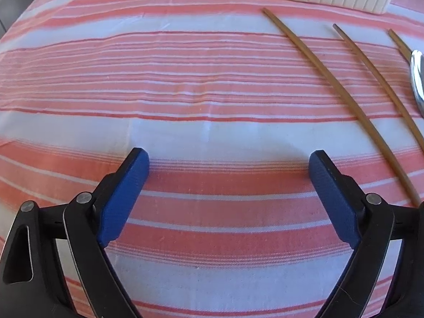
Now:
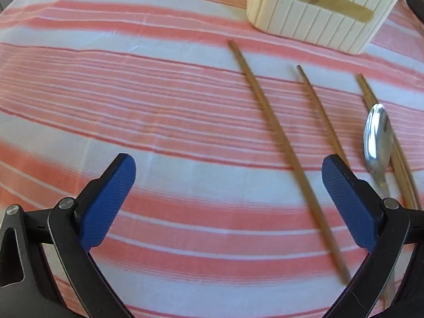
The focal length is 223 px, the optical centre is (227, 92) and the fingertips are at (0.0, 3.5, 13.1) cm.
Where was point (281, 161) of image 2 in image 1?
[344, 112]
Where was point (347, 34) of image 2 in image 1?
out of view
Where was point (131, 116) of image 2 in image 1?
[177, 89]
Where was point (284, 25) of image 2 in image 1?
out of view
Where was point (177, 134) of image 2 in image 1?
[232, 98]
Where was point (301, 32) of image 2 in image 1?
out of view
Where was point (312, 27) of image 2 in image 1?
out of view
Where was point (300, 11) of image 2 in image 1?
out of view
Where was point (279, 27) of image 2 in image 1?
out of view
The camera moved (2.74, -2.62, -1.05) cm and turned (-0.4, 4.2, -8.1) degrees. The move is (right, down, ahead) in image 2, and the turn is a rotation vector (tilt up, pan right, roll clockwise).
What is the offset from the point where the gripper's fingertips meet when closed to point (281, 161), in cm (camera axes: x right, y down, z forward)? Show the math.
Same point in image 1: (344, 112)
Lens distortion: too large to triangulate
Depth by eye ≈ 15.0 cm
Right of the camera ≈ 3.8 cm
Down from the camera ≈ 4.9 cm
From the fingertips = (right, down, depth) - fingertips = (3.8, 4.9, 15.0) - (0.0, 3.5, 13.1) = (3.8, 1.4, 1.9) cm
If I closed now, would that point be between the fingertips? no
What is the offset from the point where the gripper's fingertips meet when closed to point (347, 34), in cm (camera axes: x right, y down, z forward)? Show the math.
Same point in image 1: out of view, so can't triangulate
Depth by eye ≈ 21.9 cm
Right of the camera ≈ 13.5 cm
Down from the camera ≈ -6.5 cm
From the fingertips = (right, down, depth) - fingertips = (13.5, -6.5, 21.9) - (0.0, 3.5, 13.1) = (13.5, -10.0, 8.8) cm
If I closed now, would that point be between the fingertips? no
